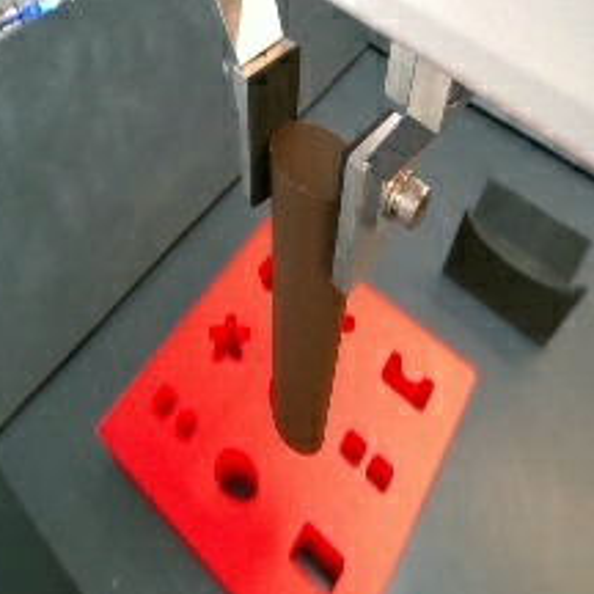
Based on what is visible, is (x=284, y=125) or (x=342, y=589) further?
(x=342, y=589)

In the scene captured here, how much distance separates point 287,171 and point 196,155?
1.271ft

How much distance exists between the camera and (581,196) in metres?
0.557

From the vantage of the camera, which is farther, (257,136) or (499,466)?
(499,466)

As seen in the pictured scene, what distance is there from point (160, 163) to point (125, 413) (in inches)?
8.71

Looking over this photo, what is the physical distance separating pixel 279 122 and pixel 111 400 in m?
0.326

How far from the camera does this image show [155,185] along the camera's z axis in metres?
0.468

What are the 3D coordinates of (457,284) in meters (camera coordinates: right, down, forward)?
(0.178, -0.010, 0.485)

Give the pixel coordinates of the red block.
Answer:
(240, 493)

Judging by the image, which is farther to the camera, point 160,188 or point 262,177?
point 160,188

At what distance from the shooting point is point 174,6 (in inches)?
18.74

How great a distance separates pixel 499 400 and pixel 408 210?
35.9 cm

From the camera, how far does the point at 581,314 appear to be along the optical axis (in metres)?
0.475

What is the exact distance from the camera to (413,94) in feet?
0.371

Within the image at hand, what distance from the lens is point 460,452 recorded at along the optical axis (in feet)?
1.310

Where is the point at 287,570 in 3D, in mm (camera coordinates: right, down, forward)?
(-7, 146, 302)

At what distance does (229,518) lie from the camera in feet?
1.034

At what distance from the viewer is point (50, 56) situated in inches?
15.68
